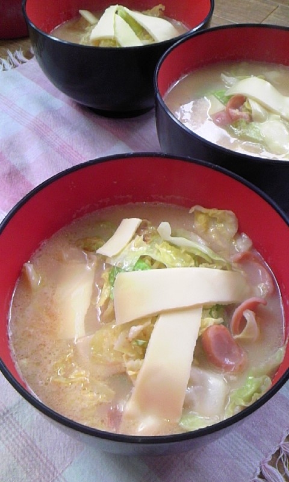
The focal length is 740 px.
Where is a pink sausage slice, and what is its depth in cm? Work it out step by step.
Pixel: (223, 349)
Endpoints: (206, 328), (241, 370)
Apparent span = √((241 - 206)² + (370 - 328)²) = 55 px
Physical span ≈ 2.1 cm
Distance from the camera = focal length · physical span / apparent span = 740 · 2.1 / 55 = 28.3 cm
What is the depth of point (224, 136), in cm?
38.4
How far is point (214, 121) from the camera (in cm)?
39.3
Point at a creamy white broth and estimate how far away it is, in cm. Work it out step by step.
Pixel: (79, 359)
Endpoints: (9, 326), (281, 343)
Apparent span = √((281 - 9)² + (343 - 326)²) = 273 px
Physical span ≈ 10.8 cm
Distance from the camera = focal length · physical span / apparent span = 740 · 10.8 / 273 = 29.3 cm
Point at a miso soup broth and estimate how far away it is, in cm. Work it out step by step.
Pixel: (132, 350)
Endpoints: (9, 323), (281, 319)
Apparent span = √((281 - 9)² + (323 - 319)²) = 272 px
Physical span ≈ 10.8 cm
Distance from the camera = focal length · physical span / apparent span = 740 · 10.8 / 272 = 29.4 cm
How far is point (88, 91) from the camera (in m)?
0.395
